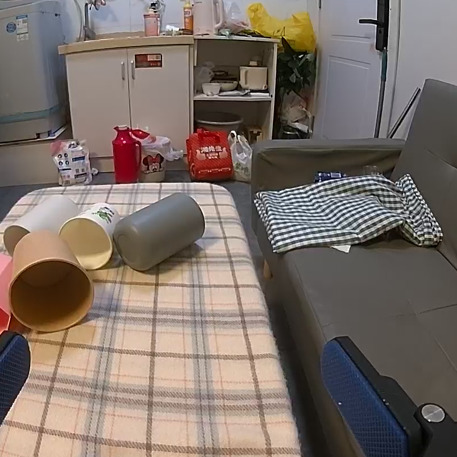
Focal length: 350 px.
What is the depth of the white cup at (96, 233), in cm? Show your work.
Real size ~ 6.3 cm
Edges: (81, 213), (111, 254)
Apparent size = sqrt((111 - 81)**2 + (254 - 213)**2) = 51 px
Depth = focal length * real size / apparent size = 350 * 6.3 / 51 = 43.2 cm
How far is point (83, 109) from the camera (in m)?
1.891
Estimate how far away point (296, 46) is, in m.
1.795
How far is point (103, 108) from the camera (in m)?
1.891
